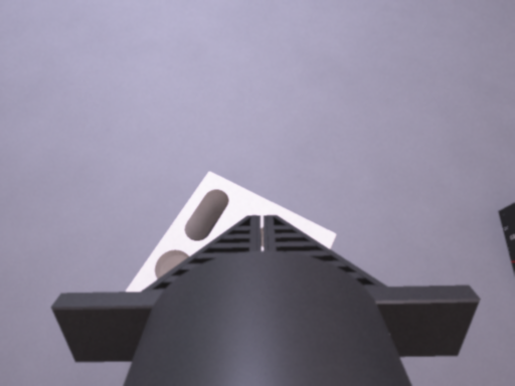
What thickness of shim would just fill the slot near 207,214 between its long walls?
1.7cm.
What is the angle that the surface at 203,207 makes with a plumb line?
0 deg.
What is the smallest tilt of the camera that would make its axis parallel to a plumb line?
27 deg.
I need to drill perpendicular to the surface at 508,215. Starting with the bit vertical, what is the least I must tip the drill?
90 deg.
